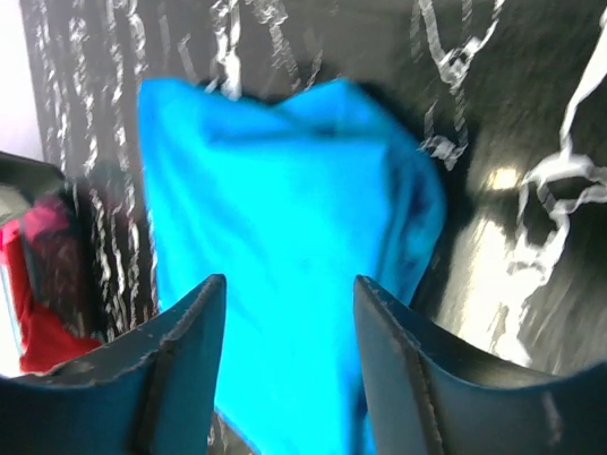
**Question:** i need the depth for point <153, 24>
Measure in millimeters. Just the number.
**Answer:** 333

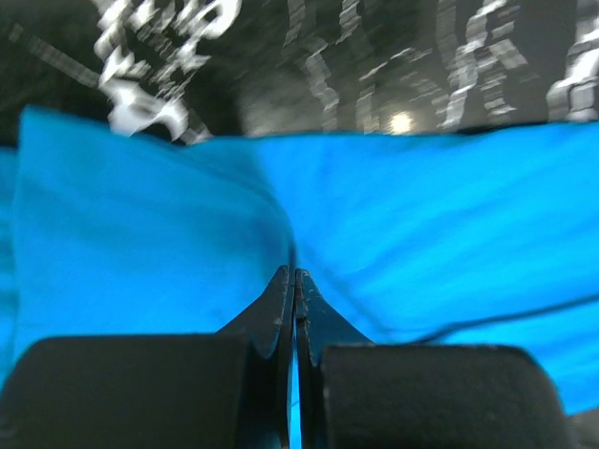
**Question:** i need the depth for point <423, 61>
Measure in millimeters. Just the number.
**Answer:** 171

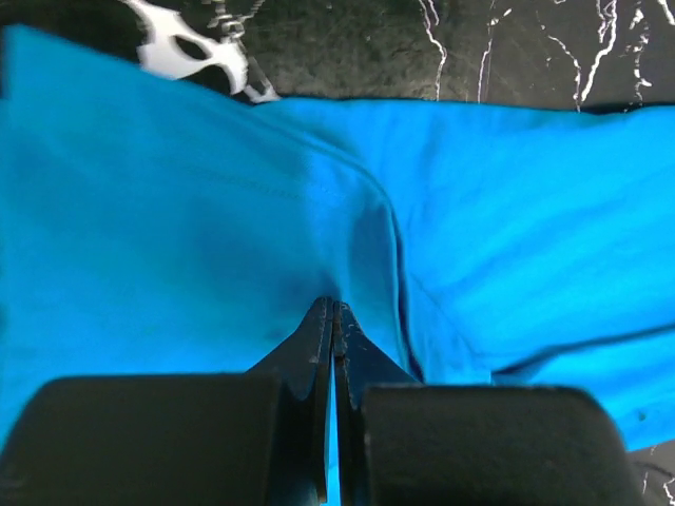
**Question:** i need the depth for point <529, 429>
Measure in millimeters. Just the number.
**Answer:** 32

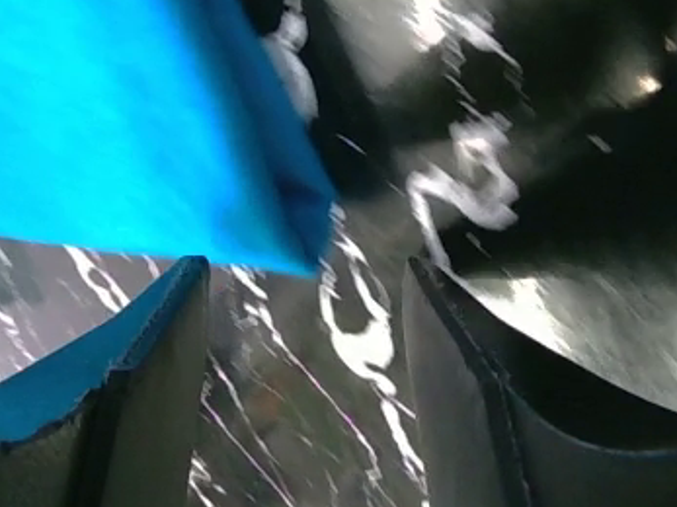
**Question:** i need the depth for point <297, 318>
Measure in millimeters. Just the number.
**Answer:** 202

